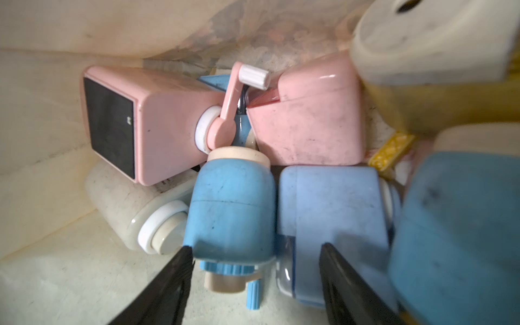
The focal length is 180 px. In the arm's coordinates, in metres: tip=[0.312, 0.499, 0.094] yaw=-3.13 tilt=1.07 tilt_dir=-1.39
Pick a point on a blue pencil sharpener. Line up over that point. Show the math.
Blue pencil sharpener: at (231, 207)
Spot straight below the gripper: (258, 260)
Offset right in the image ≈ -0.013 m
Offset up in the image ≈ 0.025 m
Image right, in the arm's axes = (cos(yaw), sin(yaw)) = (cos(-3.13), sin(-3.13)) = (-1.000, -0.012)
Image up, in the arm's axes = (-sin(yaw), cos(yaw)) = (0.012, -1.000)
Move = offset right × image right + offset up × image up = -0.013 × (-1.000, -0.012) + 0.025 × (0.012, -1.000) = (0.013, -0.025) m
New position = tip + move = (0.312, 0.499) + (0.013, -0.025) = (0.325, 0.474) m
Distance to move = √(0.013² + (-0.025)²) = 0.028 m
Lined up already (within 0.02 m)? 0.028 ≥ 0.02, so no
